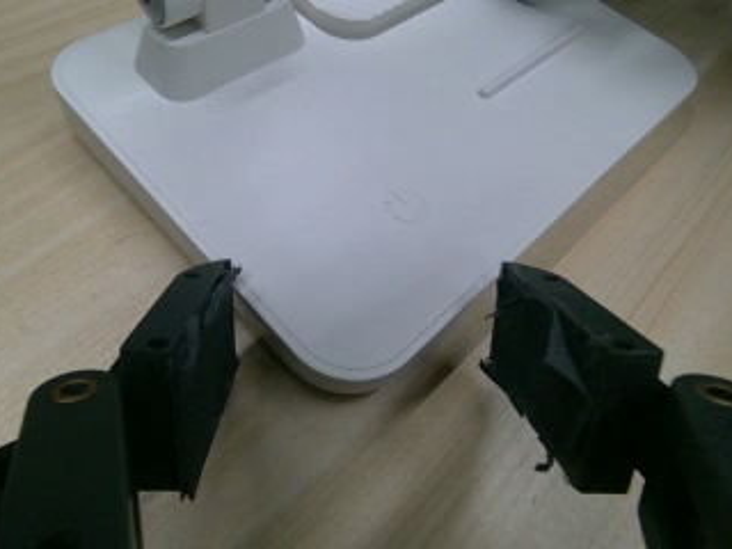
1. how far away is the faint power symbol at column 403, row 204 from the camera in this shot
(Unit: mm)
114 millimetres, roughly.
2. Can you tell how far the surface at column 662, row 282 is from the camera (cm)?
Roughly 13.4 centimetres from the viewpoint.
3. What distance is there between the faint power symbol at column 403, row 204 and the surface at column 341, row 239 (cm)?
1.6 centimetres
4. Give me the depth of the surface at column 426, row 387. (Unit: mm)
It's about 110 millimetres away.
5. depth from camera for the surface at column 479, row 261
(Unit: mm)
That's 107 millimetres.
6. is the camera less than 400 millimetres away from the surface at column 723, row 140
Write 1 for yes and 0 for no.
1
